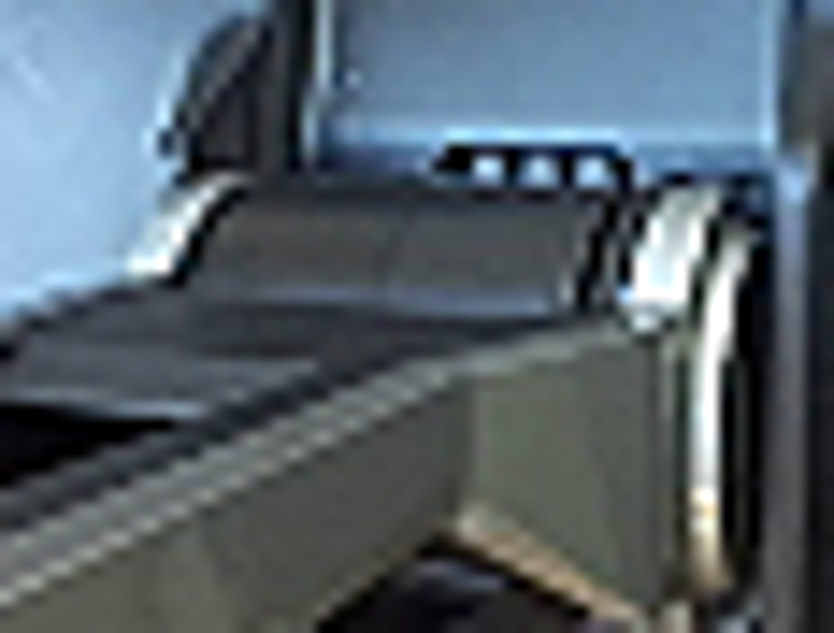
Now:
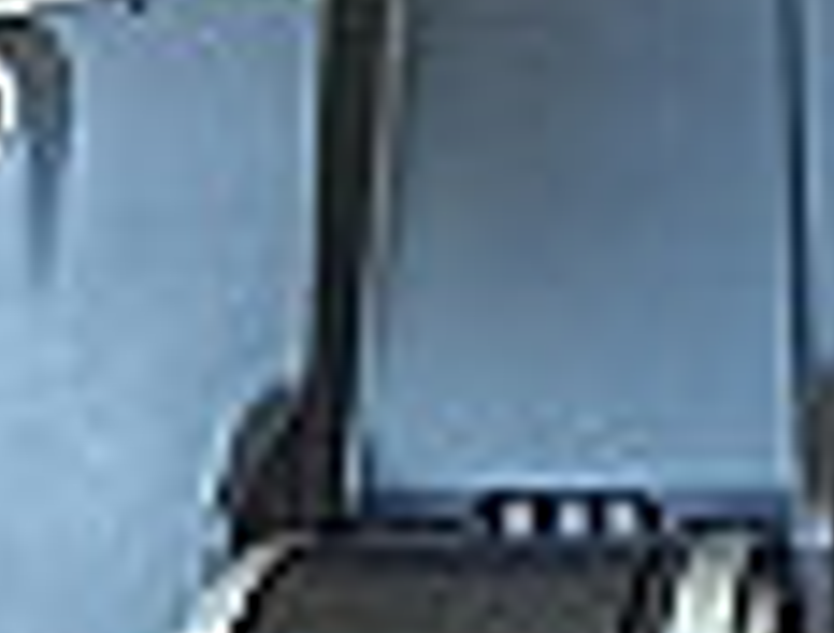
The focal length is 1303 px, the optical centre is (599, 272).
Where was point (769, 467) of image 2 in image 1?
[752, 124]
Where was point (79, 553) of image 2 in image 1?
[28, 191]
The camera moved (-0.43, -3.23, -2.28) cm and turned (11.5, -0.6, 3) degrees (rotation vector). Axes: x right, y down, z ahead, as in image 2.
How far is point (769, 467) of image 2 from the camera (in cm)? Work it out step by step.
In image 1: (752, 124)
Lens distortion: small
Corrected for the turn = (752, 124) rotated by (-11.5, 0.6, -3) degrees = (764, 378)
Parallax in y = 378 - 467 = -89 px
Pixels from centre = 378 - 272 = 106 px
Depth = (focal length * move down - pixels from centre * move ahead) / parallax = (1303 * (-3.23) - 106 * (-2.28)) / (-89) = (-4208.69 - (-241.68)) / (-89) = -3967.01 / (-89) = 44.6 cm
